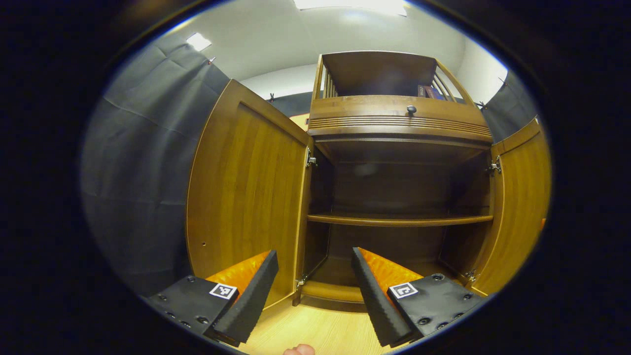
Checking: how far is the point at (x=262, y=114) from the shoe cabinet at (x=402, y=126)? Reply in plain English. Measured in 3D, the distance from the point at (x=262, y=114) to the shoe cabinet at (x=402, y=126) is 333 millimeters.
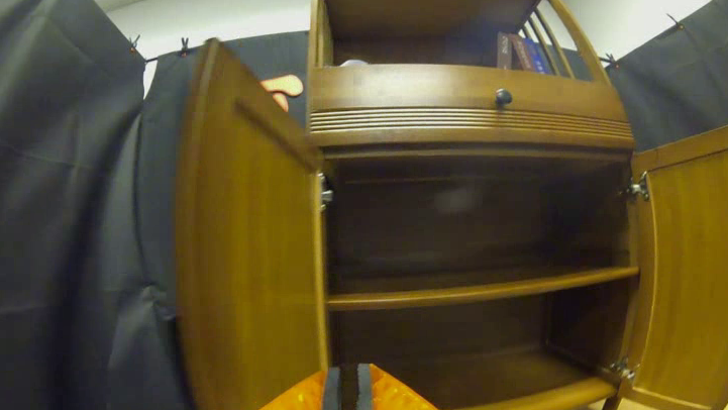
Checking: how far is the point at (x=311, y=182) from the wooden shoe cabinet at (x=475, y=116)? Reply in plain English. Measured in 3D, the distance from the point at (x=311, y=182) to the wooden shoe cabinet at (x=475, y=116) is 267 millimeters.
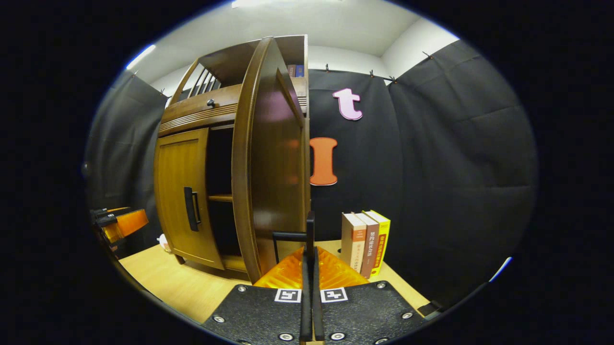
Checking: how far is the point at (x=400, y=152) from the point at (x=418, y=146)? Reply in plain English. Measured in 3D, the distance from the point at (x=400, y=152) to the point at (x=418, y=146) is 148 millimeters.
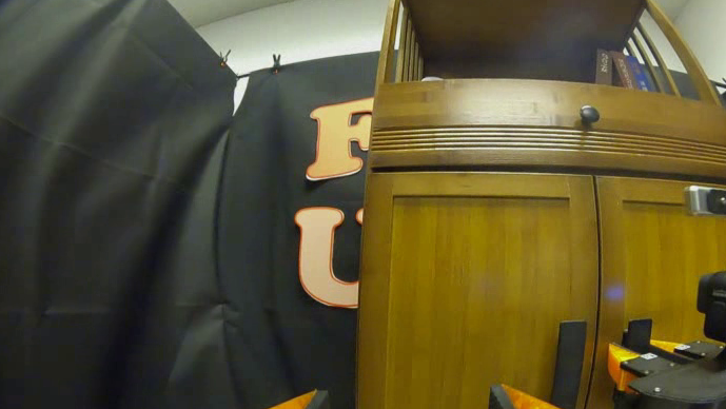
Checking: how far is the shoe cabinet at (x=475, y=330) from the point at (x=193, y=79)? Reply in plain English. Measured in 3D, the distance from the shoe cabinet at (x=475, y=330) to the point at (x=193, y=79) is 1155 millimeters.
